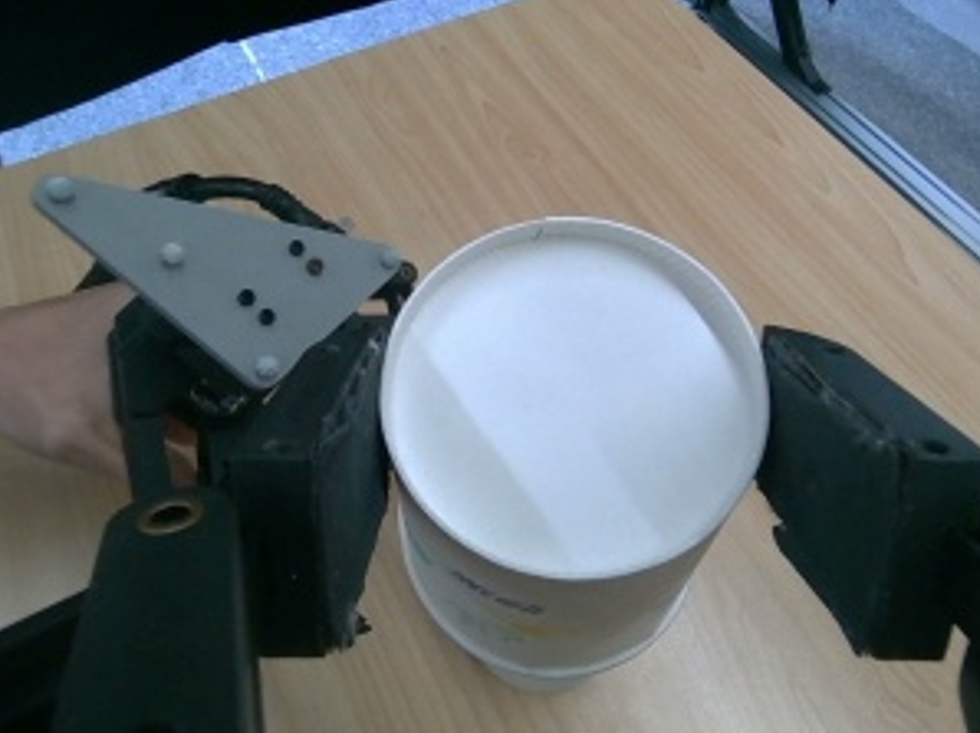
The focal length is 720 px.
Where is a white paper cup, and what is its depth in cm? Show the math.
Location: (573, 392)
Opposite edges: (388, 351), (713, 531)
Apparent span = √((713 − 388)² + (531 − 351)²) = 372 px
Physical span ≈ 4.6 cm
Depth = focal length × physical span / apparent span = 720 × 4.6 / 372 = 8.9 cm
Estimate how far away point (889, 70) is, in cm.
146.5
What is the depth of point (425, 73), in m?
0.545
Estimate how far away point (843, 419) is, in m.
0.078
